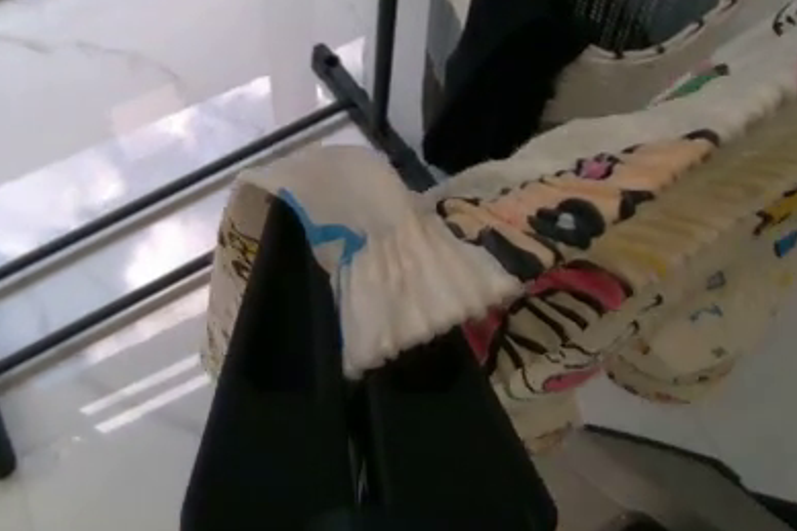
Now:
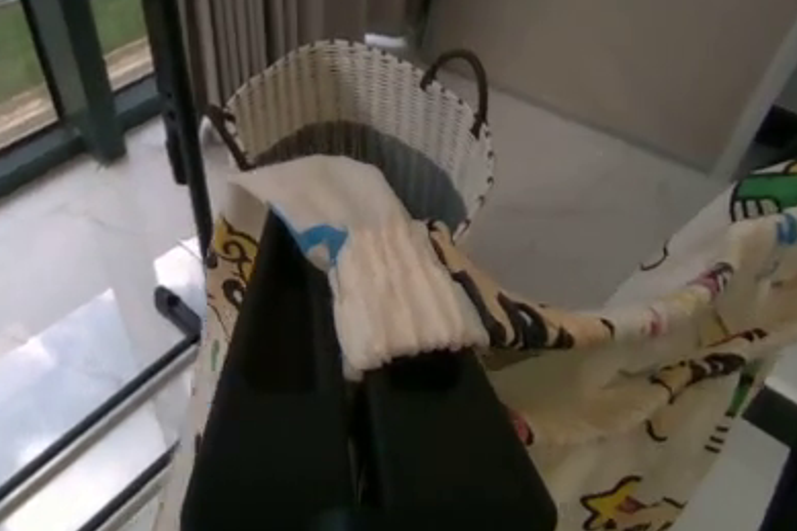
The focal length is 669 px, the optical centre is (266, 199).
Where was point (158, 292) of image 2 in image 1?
[318, 49]
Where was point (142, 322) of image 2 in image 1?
[292, 78]
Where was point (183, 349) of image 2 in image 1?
[327, 115]
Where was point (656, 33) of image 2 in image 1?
out of view
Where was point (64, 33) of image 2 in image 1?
out of view
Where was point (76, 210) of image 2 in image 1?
out of view
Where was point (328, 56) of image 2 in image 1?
out of view
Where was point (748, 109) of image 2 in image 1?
out of view
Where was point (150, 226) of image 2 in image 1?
out of view
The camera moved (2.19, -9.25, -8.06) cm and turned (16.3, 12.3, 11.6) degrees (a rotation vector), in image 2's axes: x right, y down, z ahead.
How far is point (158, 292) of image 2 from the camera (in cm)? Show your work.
In image 1: (318, 49)
Lens distortion: small
With the camera's turn undone = (318, 49) rotated by (-16.3, -12.3, -11.6) degrees = (162, 248)
Disparity in y = 248 - 292 = -44 px
Pixels from centre = 248 - 199 = 49 px
Depth = (focal length · move down - pixels from centre · move ahead) / disparity = (669 · (-9.25) - 49 · (-8.06)) / (-44) = (-6188.25 - (-394.94)) / (-44) = -5793.31 / (-44) = 131.7 cm
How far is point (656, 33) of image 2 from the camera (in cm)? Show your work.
In image 1: out of view, so can't triangulate
Estimated depth ≈ 155.8 cm
